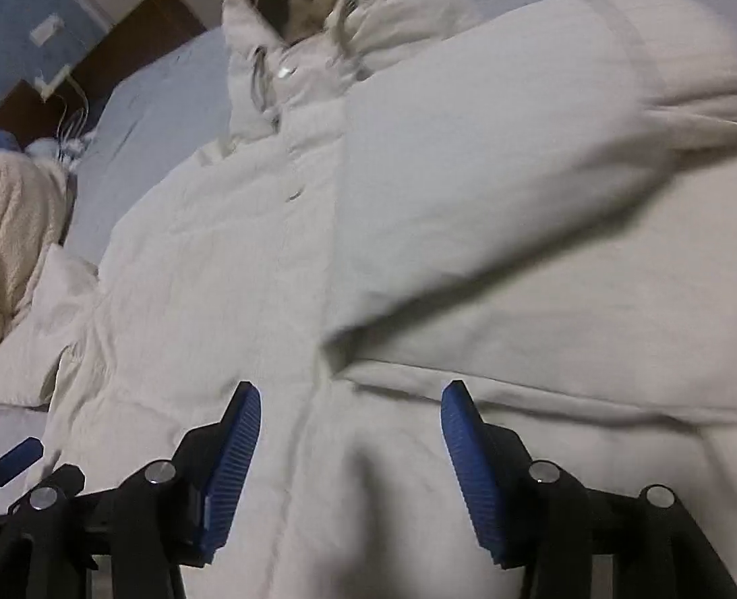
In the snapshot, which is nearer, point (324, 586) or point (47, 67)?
point (324, 586)

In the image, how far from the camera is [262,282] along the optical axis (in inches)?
9.84

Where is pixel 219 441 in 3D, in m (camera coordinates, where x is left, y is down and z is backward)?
(0.035, 0.034, -0.089)

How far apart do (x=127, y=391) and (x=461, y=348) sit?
9.39 inches

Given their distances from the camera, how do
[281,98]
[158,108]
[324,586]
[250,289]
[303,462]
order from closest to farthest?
[324,586]
[303,462]
[250,289]
[281,98]
[158,108]

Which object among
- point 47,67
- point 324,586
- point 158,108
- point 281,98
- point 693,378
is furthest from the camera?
point 47,67

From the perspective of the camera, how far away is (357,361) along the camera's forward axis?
7.23 inches

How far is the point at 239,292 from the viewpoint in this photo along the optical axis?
0.256 metres

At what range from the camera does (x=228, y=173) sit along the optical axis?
1.077ft

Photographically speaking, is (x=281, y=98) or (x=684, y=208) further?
(x=281, y=98)

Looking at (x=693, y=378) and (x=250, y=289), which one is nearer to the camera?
(x=693, y=378)

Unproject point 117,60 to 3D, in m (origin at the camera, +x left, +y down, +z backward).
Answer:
(0.790, -0.754, -0.973)

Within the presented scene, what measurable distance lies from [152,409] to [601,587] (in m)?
0.262

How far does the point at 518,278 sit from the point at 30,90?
171.2 cm

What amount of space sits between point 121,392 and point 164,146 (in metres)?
0.434

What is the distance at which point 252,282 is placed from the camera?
10.03 inches

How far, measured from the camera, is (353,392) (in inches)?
7.11

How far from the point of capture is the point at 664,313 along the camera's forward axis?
4.98 inches

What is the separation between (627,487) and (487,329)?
0.083 metres

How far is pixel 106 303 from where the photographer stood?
0.312m

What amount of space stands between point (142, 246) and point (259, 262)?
0.543 ft

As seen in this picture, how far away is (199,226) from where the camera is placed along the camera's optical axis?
31.5 cm

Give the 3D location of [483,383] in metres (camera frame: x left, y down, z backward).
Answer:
(-0.044, 0.032, -0.153)
